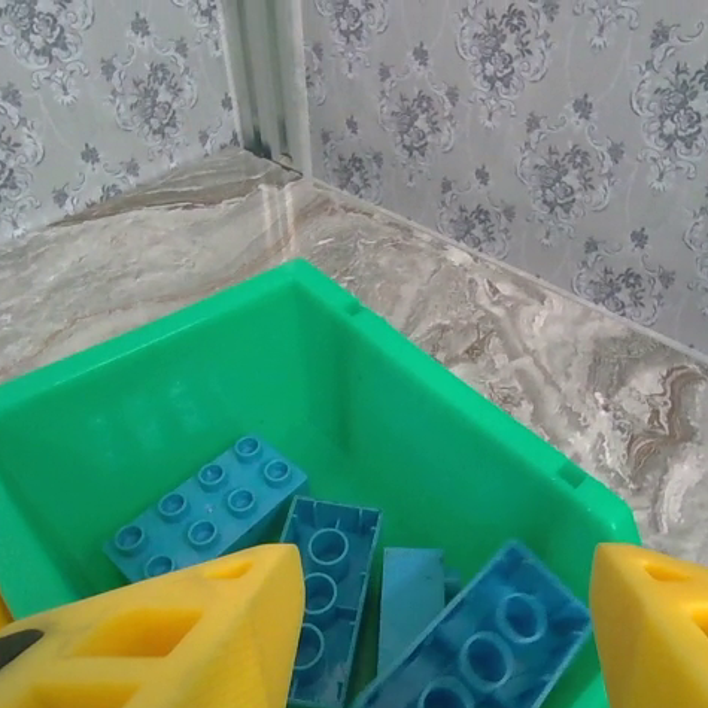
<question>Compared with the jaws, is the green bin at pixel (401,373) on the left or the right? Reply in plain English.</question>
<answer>Looks like left.</answer>
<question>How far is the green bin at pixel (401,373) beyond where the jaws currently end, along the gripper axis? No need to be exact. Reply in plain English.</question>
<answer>9 centimetres in the pointing direction.</answer>
